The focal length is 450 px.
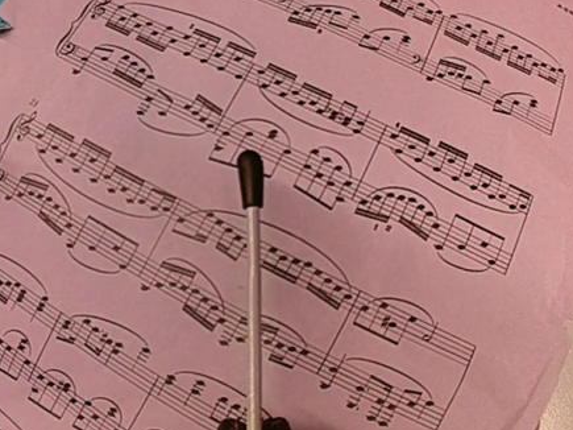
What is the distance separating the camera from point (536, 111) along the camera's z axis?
121mm

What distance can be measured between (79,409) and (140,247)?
5.0cm

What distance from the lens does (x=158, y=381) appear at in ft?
0.365

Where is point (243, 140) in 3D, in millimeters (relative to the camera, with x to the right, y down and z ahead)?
(-12, -21, 125)

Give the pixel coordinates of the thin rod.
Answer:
(253, 298)

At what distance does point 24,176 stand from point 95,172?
25 mm

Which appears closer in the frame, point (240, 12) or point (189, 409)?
point (189, 409)

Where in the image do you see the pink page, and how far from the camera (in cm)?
(395, 74), 12.8 cm

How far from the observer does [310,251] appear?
0.120 metres

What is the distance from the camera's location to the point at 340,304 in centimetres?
11.6

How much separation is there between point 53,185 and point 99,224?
0.020 meters

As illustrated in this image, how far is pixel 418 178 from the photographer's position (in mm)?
123

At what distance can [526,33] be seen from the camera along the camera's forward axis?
0.413 ft

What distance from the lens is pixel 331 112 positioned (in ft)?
0.417

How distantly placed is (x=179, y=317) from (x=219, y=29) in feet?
0.284

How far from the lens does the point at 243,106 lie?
0.127 meters

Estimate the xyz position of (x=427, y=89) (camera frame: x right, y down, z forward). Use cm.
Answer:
(4.2, -3.7, 12.7)
